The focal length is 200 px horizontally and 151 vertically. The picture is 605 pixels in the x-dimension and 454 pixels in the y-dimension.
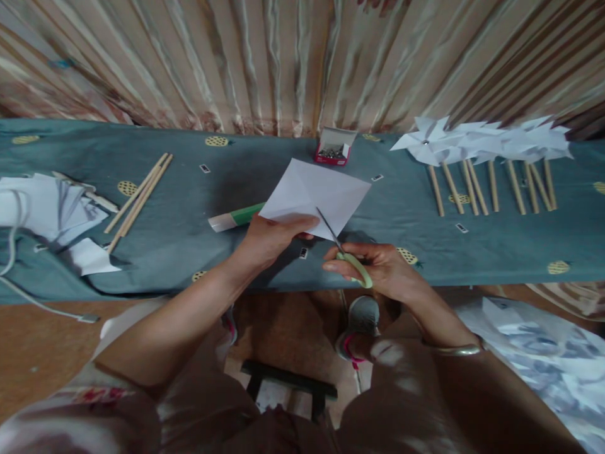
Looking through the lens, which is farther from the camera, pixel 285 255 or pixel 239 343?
pixel 239 343

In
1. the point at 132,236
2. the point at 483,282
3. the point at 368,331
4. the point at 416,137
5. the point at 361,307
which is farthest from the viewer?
the point at 361,307

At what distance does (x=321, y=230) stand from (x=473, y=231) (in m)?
0.285

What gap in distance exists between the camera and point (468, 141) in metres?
0.392

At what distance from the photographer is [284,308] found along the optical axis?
671 millimetres

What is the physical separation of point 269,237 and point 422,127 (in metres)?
0.407

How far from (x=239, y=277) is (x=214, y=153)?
292 mm

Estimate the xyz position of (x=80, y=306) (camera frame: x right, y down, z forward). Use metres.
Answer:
(-0.742, 0.351, 0.619)

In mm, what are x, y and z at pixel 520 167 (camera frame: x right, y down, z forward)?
(415, -151, 421)

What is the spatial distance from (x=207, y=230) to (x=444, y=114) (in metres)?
0.796

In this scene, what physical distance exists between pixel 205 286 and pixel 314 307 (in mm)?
588

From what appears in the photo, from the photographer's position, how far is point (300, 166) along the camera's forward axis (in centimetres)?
23.9

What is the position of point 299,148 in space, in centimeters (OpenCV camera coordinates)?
(-0.7, -18.8, 37.3)

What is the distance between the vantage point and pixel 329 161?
35.9 cm

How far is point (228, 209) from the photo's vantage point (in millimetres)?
313

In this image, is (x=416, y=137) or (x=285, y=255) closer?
(x=285, y=255)

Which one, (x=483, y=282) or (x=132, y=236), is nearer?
(x=132, y=236)

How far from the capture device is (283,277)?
27.9cm

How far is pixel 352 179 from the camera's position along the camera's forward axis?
0.791 feet

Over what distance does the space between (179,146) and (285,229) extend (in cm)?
30.3

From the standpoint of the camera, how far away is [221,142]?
1.154 feet

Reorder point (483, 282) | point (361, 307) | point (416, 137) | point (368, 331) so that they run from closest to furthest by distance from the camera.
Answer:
point (483, 282), point (416, 137), point (368, 331), point (361, 307)

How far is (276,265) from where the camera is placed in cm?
29.0
